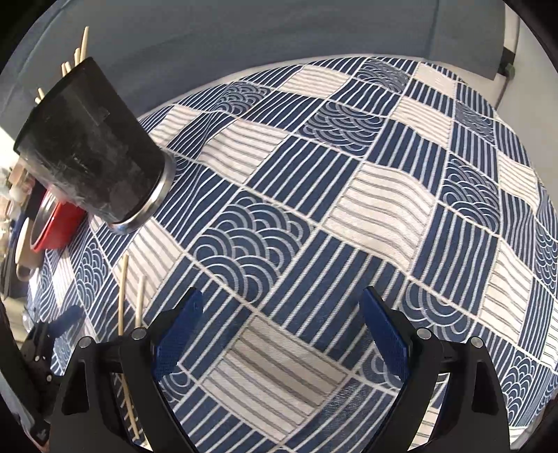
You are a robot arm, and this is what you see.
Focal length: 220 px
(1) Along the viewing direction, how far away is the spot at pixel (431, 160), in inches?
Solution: 6.1
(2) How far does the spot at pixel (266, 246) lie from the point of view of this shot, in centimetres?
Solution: 15.4
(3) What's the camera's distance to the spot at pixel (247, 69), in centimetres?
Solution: 26.7
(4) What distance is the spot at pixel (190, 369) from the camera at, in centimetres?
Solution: 12.6
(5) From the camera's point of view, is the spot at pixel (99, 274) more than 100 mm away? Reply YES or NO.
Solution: YES.
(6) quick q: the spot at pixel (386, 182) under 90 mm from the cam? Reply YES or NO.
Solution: NO.
